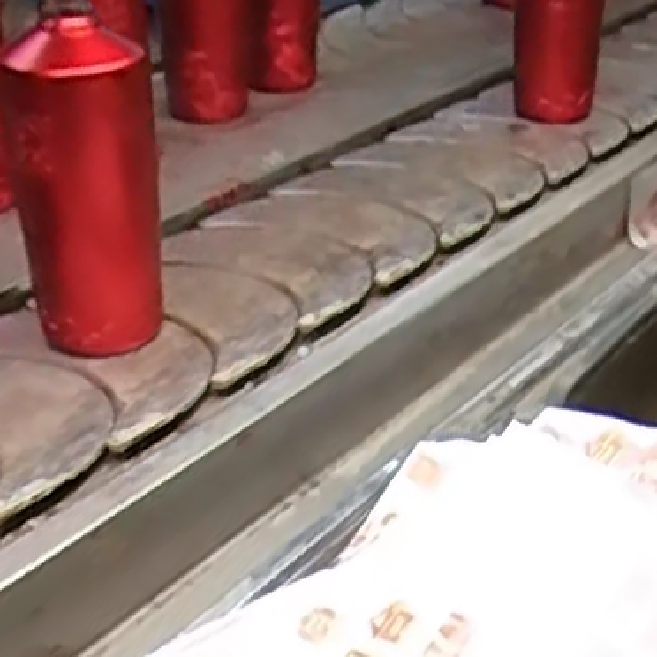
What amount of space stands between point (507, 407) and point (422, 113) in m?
0.483

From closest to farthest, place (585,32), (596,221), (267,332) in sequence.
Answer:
(267,332) < (596,221) < (585,32)

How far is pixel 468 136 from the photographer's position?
1.055 meters

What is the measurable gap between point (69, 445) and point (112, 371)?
0.300 ft

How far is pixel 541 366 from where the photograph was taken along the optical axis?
721 mm

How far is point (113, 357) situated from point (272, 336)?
98 millimetres

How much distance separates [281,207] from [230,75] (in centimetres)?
21.3

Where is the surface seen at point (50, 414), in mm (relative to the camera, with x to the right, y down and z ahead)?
(-158, 49, 666)

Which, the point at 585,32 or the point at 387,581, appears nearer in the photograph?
the point at 387,581

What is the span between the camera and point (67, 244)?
2.236ft

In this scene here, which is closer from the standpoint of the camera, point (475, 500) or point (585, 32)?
point (475, 500)

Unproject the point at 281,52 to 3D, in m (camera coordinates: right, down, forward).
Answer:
(-0.047, -0.277, 1.137)

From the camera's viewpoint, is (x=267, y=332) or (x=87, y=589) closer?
(x=87, y=589)

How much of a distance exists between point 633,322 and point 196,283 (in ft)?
1.020

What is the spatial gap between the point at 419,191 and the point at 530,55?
237 millimetres

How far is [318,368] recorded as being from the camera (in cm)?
67.3

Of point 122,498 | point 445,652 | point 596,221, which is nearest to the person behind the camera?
point 445,652

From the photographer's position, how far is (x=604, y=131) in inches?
41.19

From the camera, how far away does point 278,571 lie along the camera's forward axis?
559 mm

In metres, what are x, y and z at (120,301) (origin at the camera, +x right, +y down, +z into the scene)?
(-0.127, -0.017, 0.710)

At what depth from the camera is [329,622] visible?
1.725 ft

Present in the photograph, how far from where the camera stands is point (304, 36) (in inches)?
44.69

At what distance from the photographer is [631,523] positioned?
56.6 centimetres
